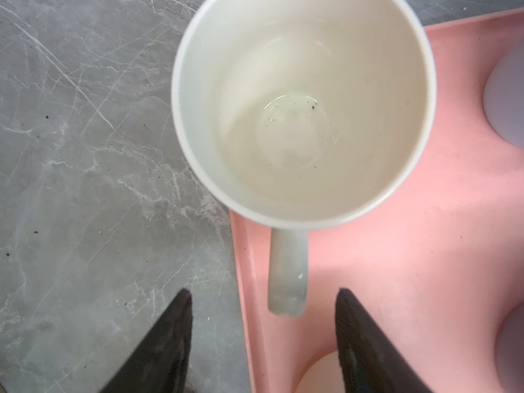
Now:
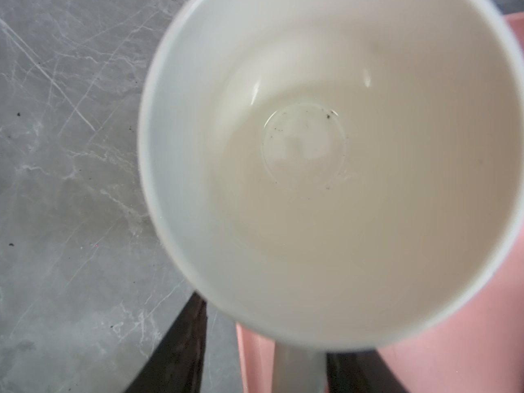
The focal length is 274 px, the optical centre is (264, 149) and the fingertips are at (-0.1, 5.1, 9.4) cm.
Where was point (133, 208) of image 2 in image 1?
[146, 195]
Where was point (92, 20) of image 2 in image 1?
[113, 37]
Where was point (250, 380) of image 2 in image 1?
[252, 345]
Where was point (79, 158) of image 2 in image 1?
[99, 153]
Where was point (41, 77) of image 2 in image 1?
[68, 85]
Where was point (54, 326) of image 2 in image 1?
[73, 306]
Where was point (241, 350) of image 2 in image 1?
[244, 317]
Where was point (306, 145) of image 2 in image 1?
[296, 132]
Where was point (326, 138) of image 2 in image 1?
[312, 125]
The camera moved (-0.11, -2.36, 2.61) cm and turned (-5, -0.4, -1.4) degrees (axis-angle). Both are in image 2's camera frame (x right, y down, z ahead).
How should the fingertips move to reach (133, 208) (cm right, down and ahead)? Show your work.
Match in image 1: (146, 195)
Lens distortion: small
Corrected for the turn = (146, 195) rotated by (5, 0.4, 1.4) degrees = (149, 168)
Shift in y = 168 - 208 = -40 px
Pixels from centre = 168 - 149 = 19 px
Depth = (focal length * move down - pixels from centre * move ahead) / shift = (274 * (-2.36) - 19 * 2.61) / (-40) = (-646.64 - 49.59) / (-40) = -696.23 / (-40) = 17.4 cm
Right of the camera ≈ -8.3 cm
Down from the camera ≈ 3.5 cm
Offset = (right, down, depth) - fingertips = (-8.3, 3.5, 17.4) - (-0.1, 5.1, 9.4) = (-8.2, -1.6, 8.0) cm
Between the fingers? no
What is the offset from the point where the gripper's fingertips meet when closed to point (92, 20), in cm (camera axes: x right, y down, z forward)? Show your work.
Match in image 1: (113, 37)
Lens distortion: small
Corrected for the turn = (113, 37) rotated by (5, 0.4, 1.4) degrees = (112, 5)
Shift in x = 112 - 92 = 20 px
Pixels from centre = 112 - 264 = -152 px
Depth = (focal length * move right - pixels from centre * move ahead) / shift = (274 * (-0.11) - (-152) * 2.61) / 20 = (-30.14 - (-396.72)) / 20 = 366.58 / 20 = 18.3 cm
Right of the camera ≈ -11.4 cm
Down from the camera ≈ -8.1 cm
Offset = (right, down, depth) - fingertips = (-11.4, -8.1, 18.3) - (-0.1, 5.1, 9.4) = (-11.3, -13.2, 8.9) cm
Between the fingers? no
